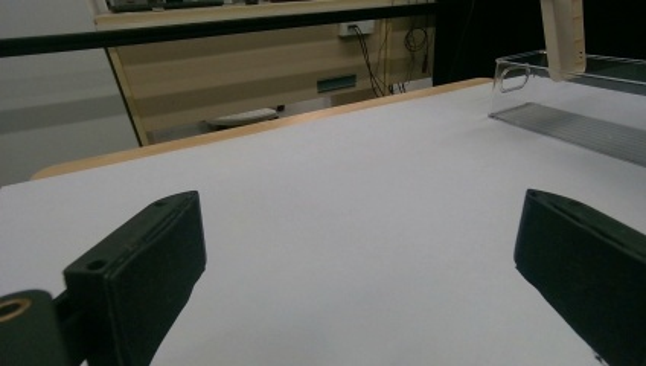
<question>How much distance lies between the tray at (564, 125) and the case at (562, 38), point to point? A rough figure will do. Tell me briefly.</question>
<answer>The distance is about 91 millimeters.</answer>
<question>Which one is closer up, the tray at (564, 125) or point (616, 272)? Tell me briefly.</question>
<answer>Point (616, 272) sits closer.</answer>
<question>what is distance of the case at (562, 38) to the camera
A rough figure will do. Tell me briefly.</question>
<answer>Around 344 millimeters.</answer>
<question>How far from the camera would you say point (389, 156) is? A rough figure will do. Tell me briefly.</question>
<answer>356 millimeters, roughly.</answer>
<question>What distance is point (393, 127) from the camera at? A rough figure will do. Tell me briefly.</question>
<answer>Maybe 429 millimeters.</answer>
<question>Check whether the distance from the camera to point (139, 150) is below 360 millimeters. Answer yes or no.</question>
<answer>no</answer>
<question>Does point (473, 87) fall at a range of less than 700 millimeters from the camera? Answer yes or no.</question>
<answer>yes</answer>
